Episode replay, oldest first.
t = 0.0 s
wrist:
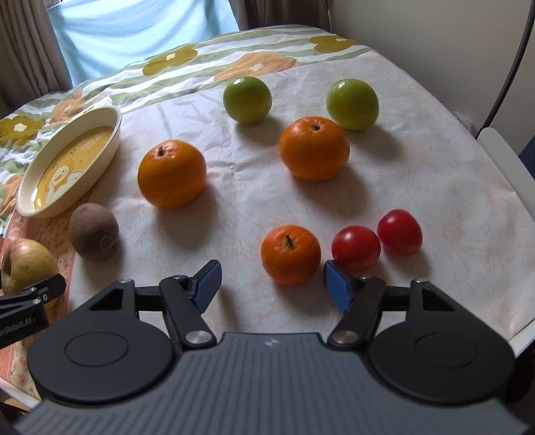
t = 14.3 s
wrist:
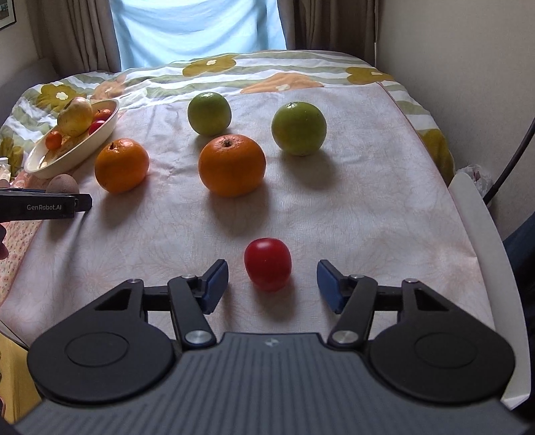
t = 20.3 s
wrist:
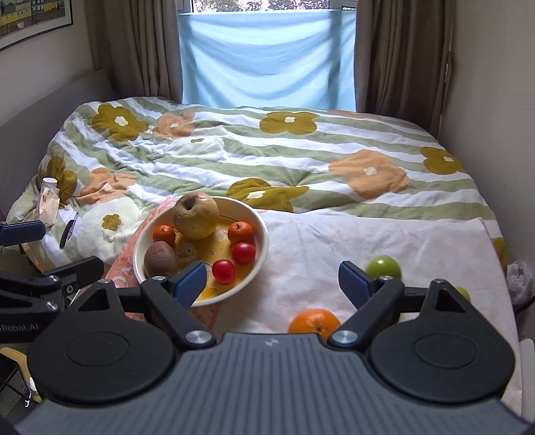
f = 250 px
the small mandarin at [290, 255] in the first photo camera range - 15 cm.
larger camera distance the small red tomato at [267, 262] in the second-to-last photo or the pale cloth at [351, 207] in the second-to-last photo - The pale cloth.
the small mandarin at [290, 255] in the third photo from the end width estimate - 4 cm.
